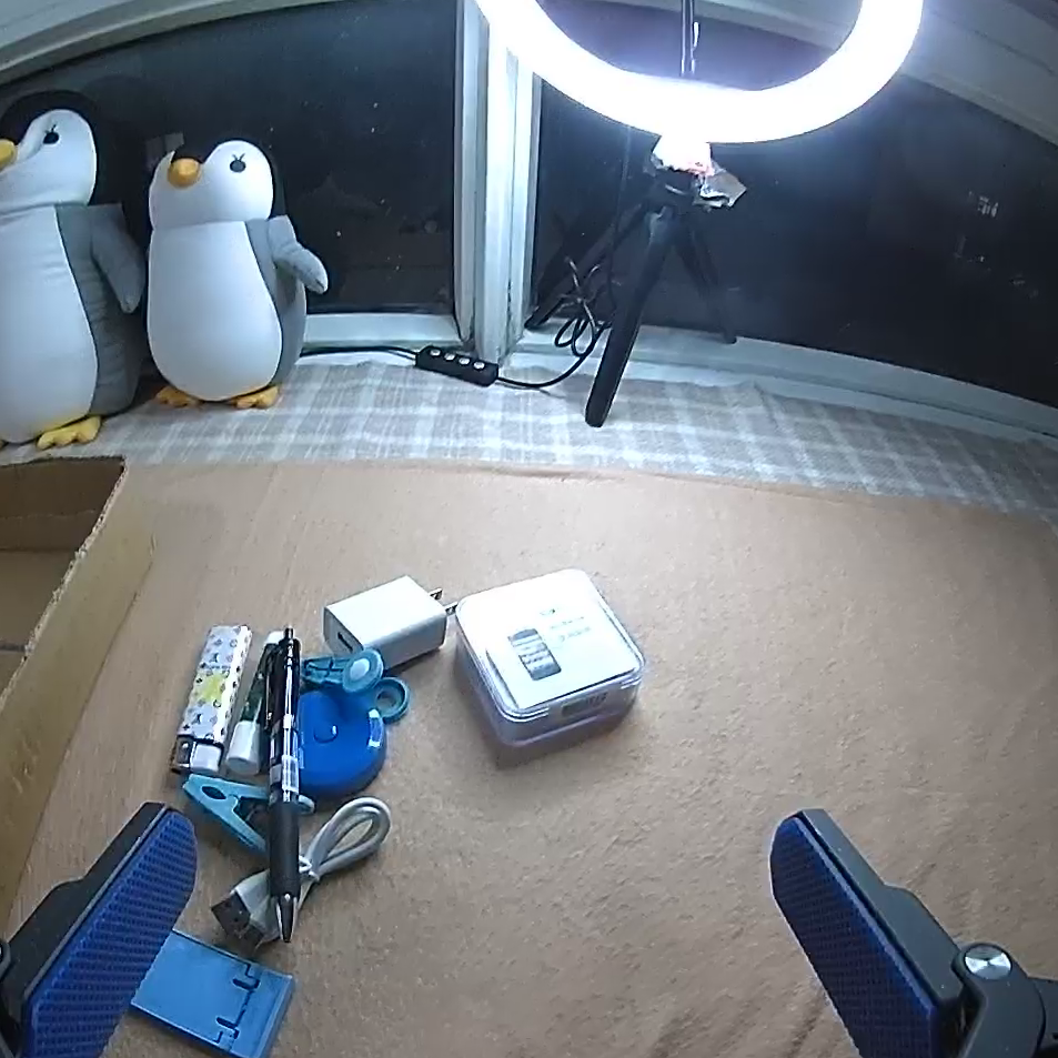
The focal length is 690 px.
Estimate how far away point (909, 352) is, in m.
0.543
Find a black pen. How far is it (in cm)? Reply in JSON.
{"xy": [282, 776], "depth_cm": 25.1}
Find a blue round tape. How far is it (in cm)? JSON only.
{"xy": [338, 737], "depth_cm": 27.8}
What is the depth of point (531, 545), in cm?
38.3
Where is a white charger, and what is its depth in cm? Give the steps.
Pixel: (388, 621)
Opposite edges: (328, 649), (445, 605)
Apparent span = √((445 - 328)² + (649 - 605)²) = 125 px
Real span ≈ 5.8 cm
Depth = focal length · real span / apparent span = 690 · 5.8 / 125 = 32.0 cm
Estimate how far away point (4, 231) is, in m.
0.368
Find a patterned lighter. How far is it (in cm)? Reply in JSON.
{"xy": [212, 698], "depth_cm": 29.3}
